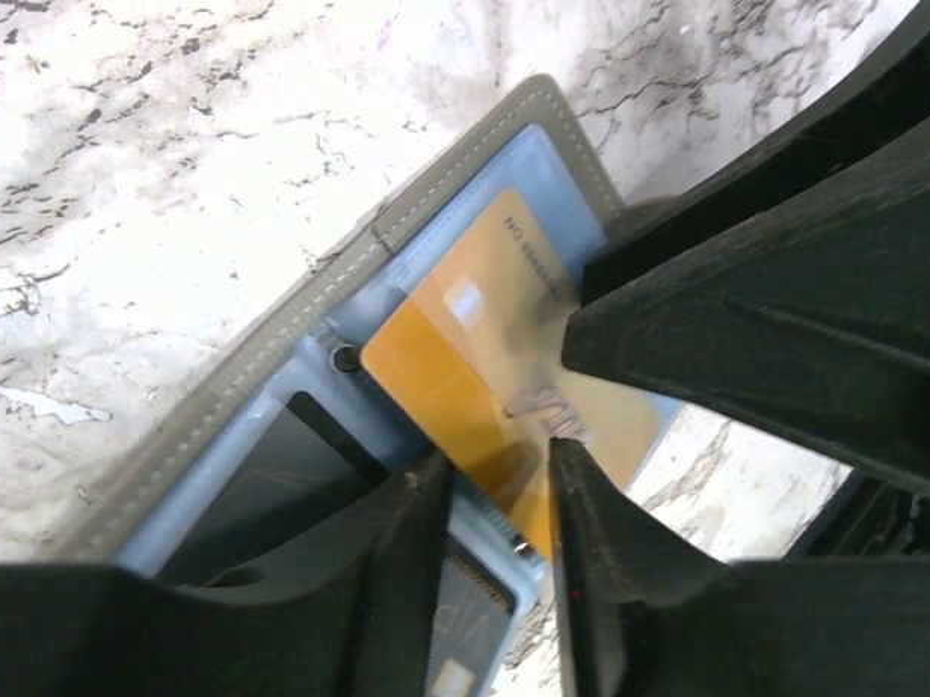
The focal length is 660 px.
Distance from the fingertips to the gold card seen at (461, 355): 2.4 cm.
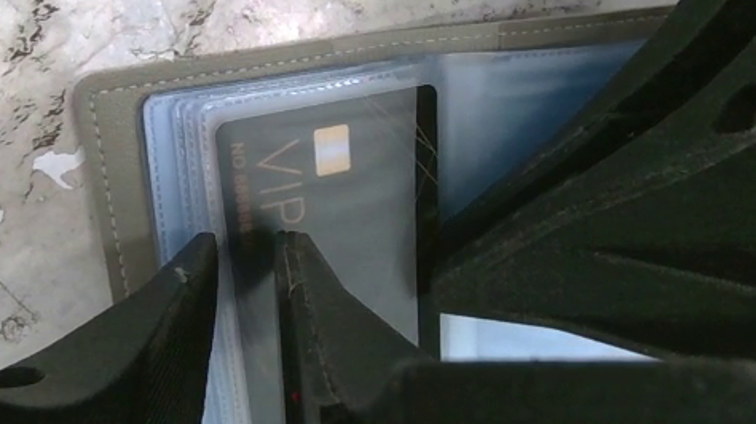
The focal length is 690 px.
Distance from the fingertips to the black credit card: 2.7 cm.
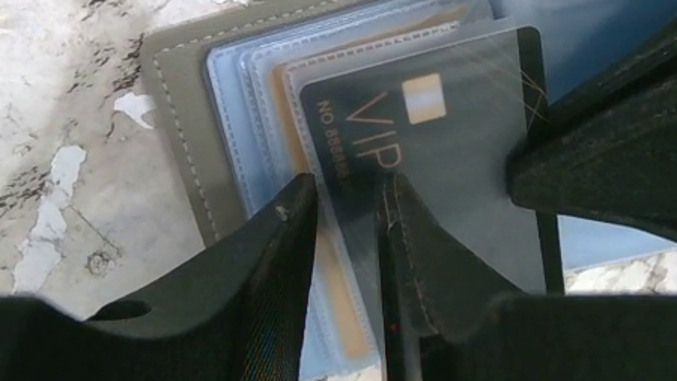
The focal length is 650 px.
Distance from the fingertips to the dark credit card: 2.5 cm.
